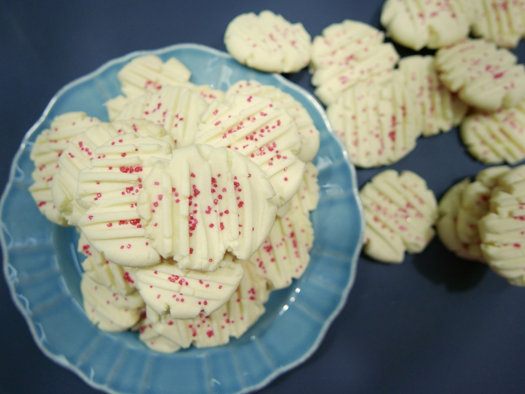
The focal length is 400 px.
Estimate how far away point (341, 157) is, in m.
0.280
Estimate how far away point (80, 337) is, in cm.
26.4
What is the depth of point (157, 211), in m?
0.184
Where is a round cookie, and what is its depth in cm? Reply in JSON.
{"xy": [206, 206], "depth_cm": 18.9}
